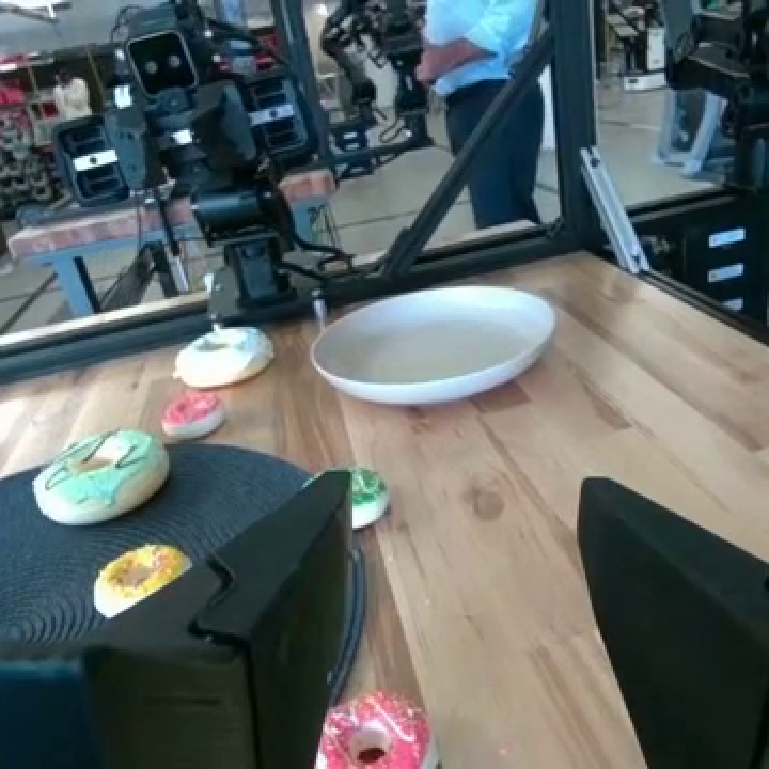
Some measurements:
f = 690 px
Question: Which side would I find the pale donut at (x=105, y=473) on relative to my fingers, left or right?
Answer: Left.

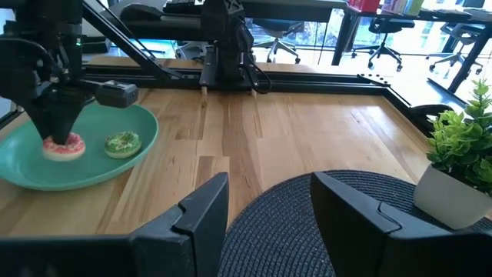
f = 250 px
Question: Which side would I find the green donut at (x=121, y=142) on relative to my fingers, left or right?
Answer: Left.

